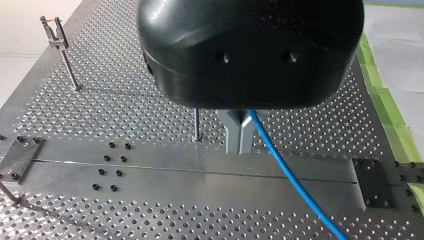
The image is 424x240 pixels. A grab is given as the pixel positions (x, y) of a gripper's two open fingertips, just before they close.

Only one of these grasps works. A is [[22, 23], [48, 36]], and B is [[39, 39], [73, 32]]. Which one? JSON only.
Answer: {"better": "B", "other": "finger_hits_object"}

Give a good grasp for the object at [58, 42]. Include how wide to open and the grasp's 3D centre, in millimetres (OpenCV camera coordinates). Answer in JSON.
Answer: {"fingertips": [[36, 41], [65, 24]], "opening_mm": 70, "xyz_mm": [-313, -185, 583]}

